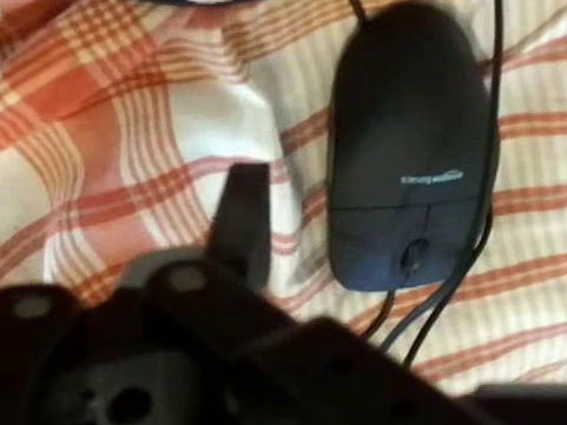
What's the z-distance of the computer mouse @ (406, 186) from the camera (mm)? Roughly 286 millimeters
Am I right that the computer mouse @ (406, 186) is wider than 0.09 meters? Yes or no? No
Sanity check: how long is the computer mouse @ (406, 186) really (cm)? Roughly 10 centimeters
